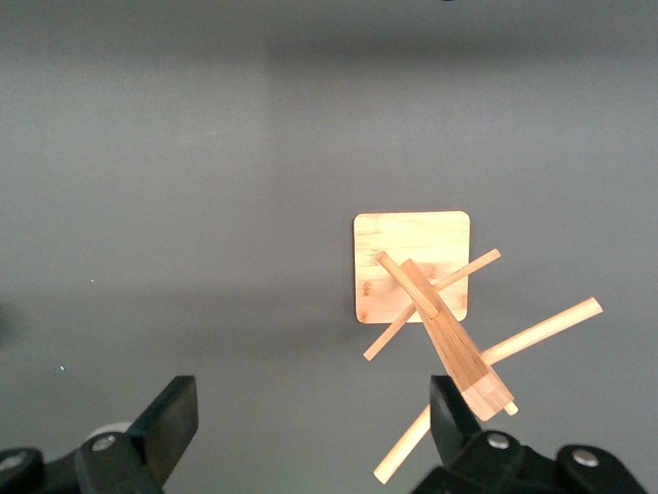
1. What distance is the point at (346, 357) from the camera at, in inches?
23.9 inches.
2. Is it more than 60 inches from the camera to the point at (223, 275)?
No.
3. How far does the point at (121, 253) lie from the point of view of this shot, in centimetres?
58.8 centimetres.
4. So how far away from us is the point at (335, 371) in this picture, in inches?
24.1 inches.
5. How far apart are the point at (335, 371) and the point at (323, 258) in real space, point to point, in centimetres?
17.7 centimetres.
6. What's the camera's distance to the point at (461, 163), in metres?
0.549 metres.
